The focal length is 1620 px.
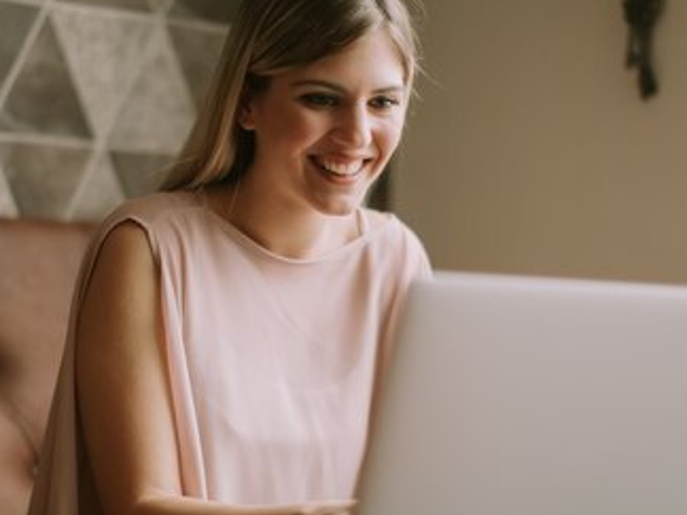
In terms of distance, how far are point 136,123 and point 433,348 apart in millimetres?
1442

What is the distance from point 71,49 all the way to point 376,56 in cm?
68

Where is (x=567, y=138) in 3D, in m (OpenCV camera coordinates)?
(0.33, -0.17, 2.40)

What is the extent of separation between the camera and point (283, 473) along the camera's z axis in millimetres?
1696

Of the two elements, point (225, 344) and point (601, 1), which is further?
point (601, 1)

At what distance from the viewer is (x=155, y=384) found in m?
1.61

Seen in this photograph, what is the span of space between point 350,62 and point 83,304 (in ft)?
1.24

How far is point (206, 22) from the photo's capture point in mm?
2425

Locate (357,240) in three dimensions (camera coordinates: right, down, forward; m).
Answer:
(0.02, -0.02, 1.86)

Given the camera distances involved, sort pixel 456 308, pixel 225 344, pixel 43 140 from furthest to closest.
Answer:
pixel 43 140, pixel 225 344, pixel 456 308

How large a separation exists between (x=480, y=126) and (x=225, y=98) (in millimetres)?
842

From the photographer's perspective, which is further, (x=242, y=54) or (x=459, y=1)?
(x=459, y=1)

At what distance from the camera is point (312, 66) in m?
1.72

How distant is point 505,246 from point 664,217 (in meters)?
0.30

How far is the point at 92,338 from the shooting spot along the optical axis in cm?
162

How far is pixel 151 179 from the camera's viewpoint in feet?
7.68

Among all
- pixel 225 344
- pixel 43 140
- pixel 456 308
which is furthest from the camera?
pixel 43 140

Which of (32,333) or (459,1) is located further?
(459,1)

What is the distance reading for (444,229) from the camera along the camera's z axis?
8.48 ft

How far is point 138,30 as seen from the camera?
2.34 m

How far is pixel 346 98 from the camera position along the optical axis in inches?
68.4

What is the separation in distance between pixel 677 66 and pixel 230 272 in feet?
2.68

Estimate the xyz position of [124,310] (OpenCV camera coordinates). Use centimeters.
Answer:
(-22, 5, 164)
